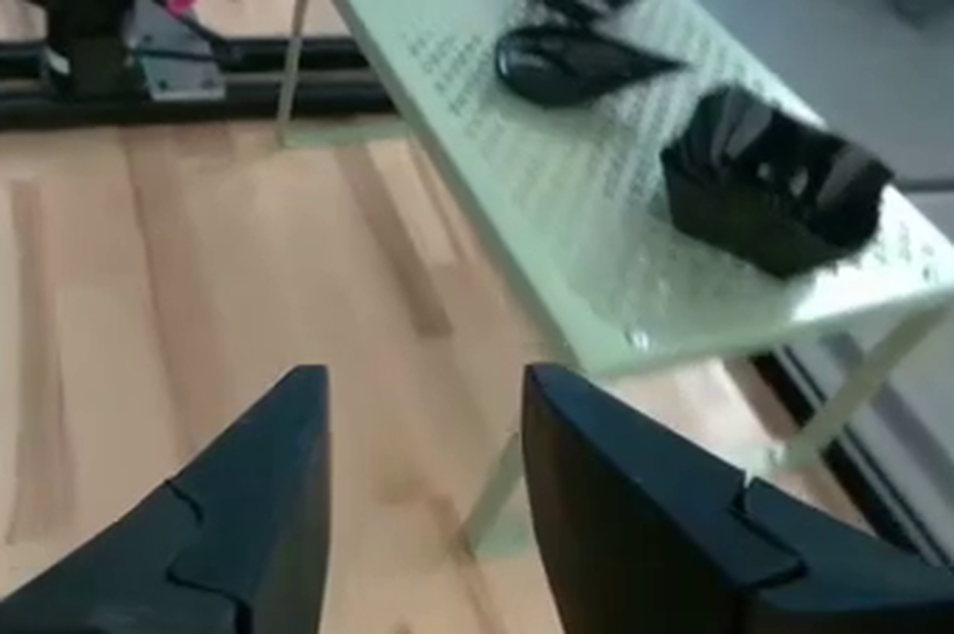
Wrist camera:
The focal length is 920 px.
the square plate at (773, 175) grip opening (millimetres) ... 86
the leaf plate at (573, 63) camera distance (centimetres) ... 44
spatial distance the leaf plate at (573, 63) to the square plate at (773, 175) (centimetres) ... 11
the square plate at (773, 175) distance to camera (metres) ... 0.40
